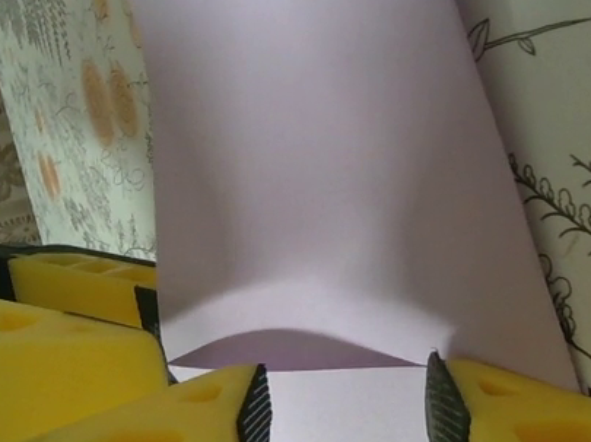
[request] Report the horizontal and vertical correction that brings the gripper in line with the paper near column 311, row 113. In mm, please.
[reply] Left by 7 millimeters; up by 39 millimeters
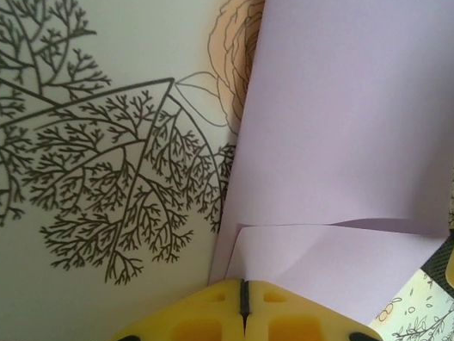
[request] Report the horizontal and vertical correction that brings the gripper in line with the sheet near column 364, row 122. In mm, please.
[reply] Right by 38 millimeters; up by 41 millimeters
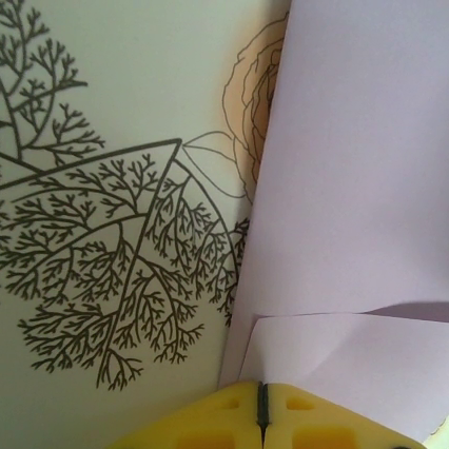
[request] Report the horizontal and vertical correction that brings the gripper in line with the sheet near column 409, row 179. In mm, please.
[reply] Right by 37 millimeters; up by 44 millimeters
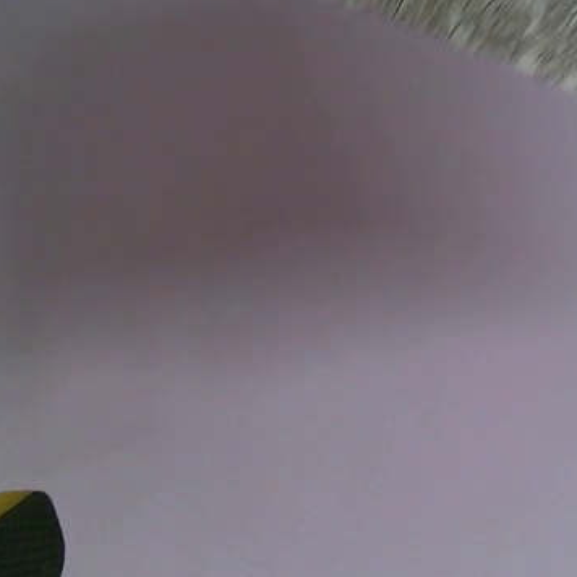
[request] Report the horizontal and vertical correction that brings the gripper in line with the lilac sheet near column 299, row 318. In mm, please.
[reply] Left by 10 millimeters; up by 3 millimeters
